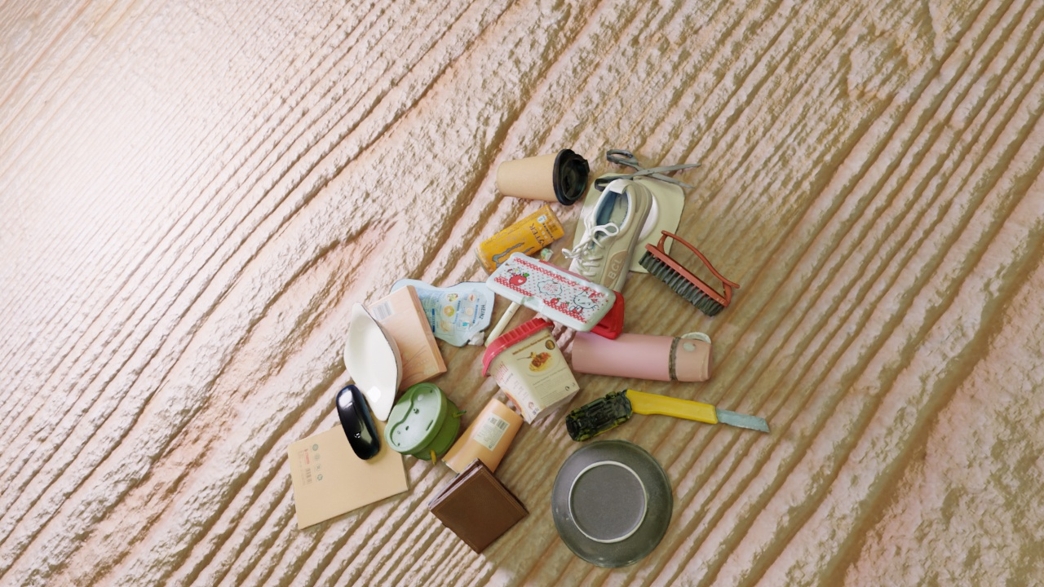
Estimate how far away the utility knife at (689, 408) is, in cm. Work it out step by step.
Opposite edges: (629, 401), (767, 426)
Real span parallel to the image plane ≈ 20.1 cm
Apparent span = √((767 − 629)² + (426 − 401)²) = 140 px
Focal length ≈ 750 px
Distance = focal length × real span ÷ apparent span = 750 × 20.1 ÷ 140 = 107.7 cm
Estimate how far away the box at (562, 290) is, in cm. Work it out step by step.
Opposite edges: (490, 275), (621, 328)
Real span parallel to the image plane ≈ 20.8 cm
Apparent span = √((621 − 490)² + (328 − 275)²) = 141 px
Distance = focal length × real span ÷ apparent span = 750 × 20.8 ÷ 141 = 110.6 cm
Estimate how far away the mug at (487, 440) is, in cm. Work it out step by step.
Opposite edges: (509, 407), (457, 473)
Real span parallel to the image plane ≈ 12.7 cm
Apparent span = √((509 − 457)² + (473 − 407)²) = 84 px
Distance = focal length × real span ÷ apparent span = 750 × 12.7 ÷ 84 = 113.4 cm
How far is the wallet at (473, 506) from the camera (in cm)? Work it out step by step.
Opposite edges: (451, 480), (504, 534)
Real span parallel to the image plane ≈ 10.9 cm
Apparent span = √((504 − 451)² + (534 − 480)²) = 76 px
Distance = focal length × real span ÷ apparent span = 750 × 10.9 ÷ 76 = 107.6 cm
